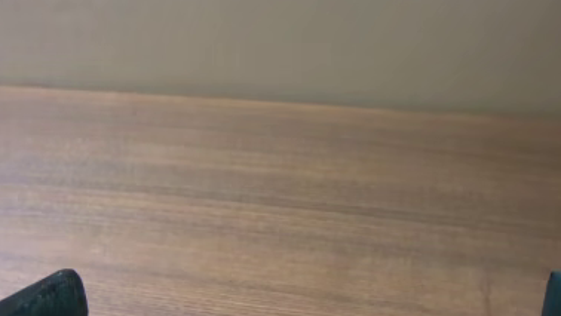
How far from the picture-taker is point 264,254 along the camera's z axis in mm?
389

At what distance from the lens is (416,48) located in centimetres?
58.2

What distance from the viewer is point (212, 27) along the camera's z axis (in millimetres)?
625

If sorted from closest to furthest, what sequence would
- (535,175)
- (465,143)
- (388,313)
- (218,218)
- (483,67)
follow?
(388,313)
(218,218)
(535,175)
(465,143)
(483,67)

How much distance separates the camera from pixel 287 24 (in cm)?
60.3

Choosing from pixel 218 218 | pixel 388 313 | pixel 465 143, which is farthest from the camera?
pixel 465 143

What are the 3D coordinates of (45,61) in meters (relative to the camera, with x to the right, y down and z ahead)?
(-0.334, -0.139, 0.706)

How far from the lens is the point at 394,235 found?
0.40 m

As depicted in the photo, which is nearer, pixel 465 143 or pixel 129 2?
pixel 465 143

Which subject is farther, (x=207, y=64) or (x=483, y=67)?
(x=207, y=64)

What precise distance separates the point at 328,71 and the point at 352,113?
0.06 metres

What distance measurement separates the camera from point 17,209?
0.46 m

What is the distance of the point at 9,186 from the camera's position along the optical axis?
491 millimetres

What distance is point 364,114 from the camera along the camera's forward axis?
0.61 meters

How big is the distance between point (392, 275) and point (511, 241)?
109 millimetres

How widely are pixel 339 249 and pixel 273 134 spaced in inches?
8.43

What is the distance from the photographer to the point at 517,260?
36.6 cm

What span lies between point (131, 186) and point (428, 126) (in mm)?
340

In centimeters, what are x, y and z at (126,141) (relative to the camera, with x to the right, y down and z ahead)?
(-17.3, -2.0, 56.3)

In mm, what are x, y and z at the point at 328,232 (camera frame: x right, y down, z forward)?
(41, 62, 409)

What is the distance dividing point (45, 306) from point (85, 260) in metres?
0.33

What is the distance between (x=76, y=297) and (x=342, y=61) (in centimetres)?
55.0

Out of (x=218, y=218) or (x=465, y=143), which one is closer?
(x=218, y=218)
